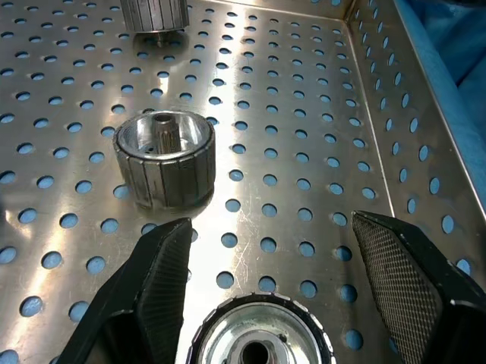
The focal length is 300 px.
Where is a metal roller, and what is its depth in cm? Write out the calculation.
Pixel: (150, 168)
Edges: (118, 160), (214, 158)
Size in the image = sqrt((214 - 118)^2 + (160 - 158)^2) = 96 px
Real size ≈ 4.2 cm
Distance = focal length * real size / size in the image = 300 * 4.2 / 96 = 13.1 cm
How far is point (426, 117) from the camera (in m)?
0.146
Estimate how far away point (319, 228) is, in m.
0.150
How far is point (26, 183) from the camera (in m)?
0.150
